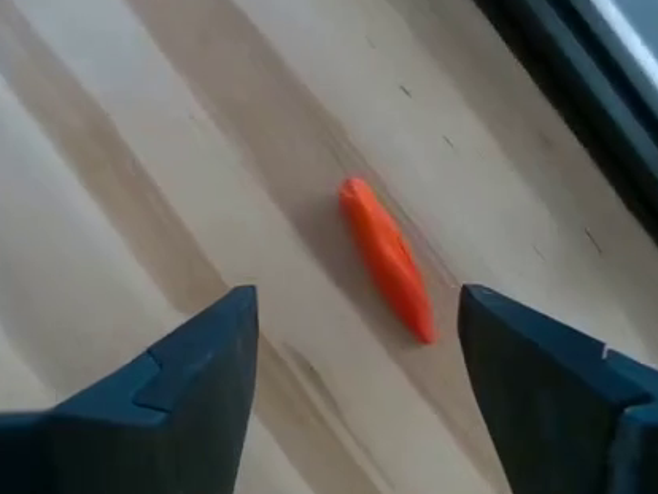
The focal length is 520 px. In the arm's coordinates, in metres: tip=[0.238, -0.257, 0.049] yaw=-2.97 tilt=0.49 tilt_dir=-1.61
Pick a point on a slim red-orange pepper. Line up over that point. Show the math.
Slim red-orange pepper: pixel (382, 247)
Spot straight below the gripper: (334, 297)
Gap right in the image ≈ 0.014 m
Gap up in the image ≈ 0.016 m
Image right, in the arm's axes = (cos(yaw), sin(yaw)) = (cos(-2.97), sin(-2.97)) = (-0.985, -0.171)
Image up, in the arm's axes = (-sin(yaw), cos(yaw)) = (0.171, -0.985)
Move = gap right · image right + gap up · image up = 0.014 · (-0.985, -0.171) + 0.016 · (0.171, -0.985) = (-0.011, -0.018) m
New position = tip + move = (0.238, -0.257) + (-0.011, -0.018) = (0.227, -0.275) m
Distance to move = √((-0.011)² + (-0.018)²) = 0.021 m
Lined up before moving (within 0.02 m)? 0.021 ≥ 0.02, so no
